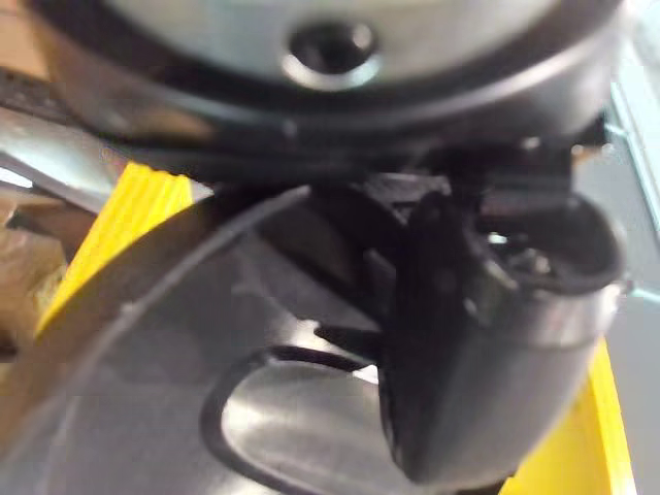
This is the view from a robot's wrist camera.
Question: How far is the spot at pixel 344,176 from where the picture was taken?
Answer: It's about 5.7 cm away.

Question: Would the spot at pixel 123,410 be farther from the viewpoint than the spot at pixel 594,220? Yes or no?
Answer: yes

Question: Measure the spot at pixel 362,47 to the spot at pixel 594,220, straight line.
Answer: They're about 4.4 cm apart.

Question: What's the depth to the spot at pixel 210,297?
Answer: Depth: 7.1 cm.

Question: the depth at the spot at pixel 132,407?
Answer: 7.0 cm.

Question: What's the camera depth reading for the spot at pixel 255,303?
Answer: That's 7.9 cm.

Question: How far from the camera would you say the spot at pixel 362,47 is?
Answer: The camera is 4.4 cm from the spot at pixel 362,47.

